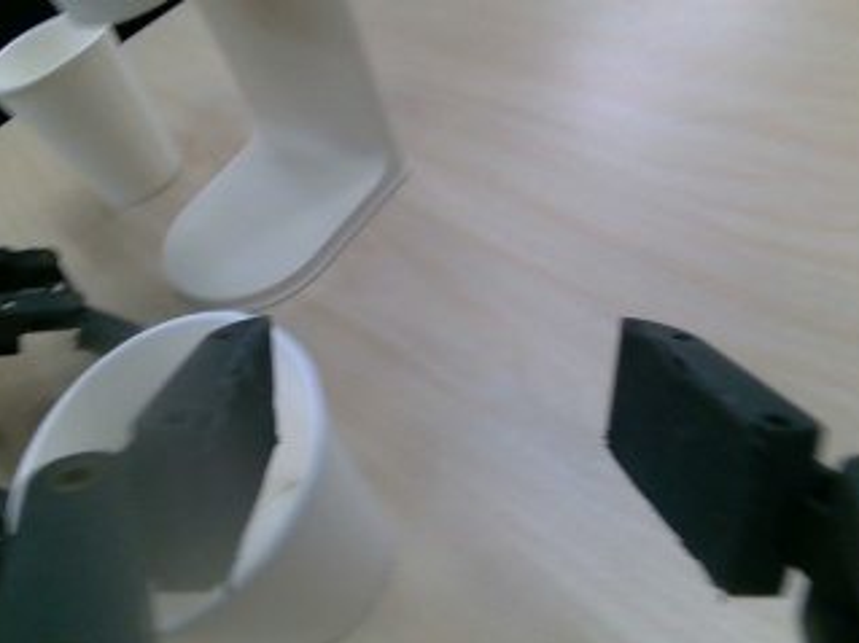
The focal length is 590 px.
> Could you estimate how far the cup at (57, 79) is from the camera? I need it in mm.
About 292 mm from the camera.
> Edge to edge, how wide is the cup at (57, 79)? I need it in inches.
I'd say 2.5 in.
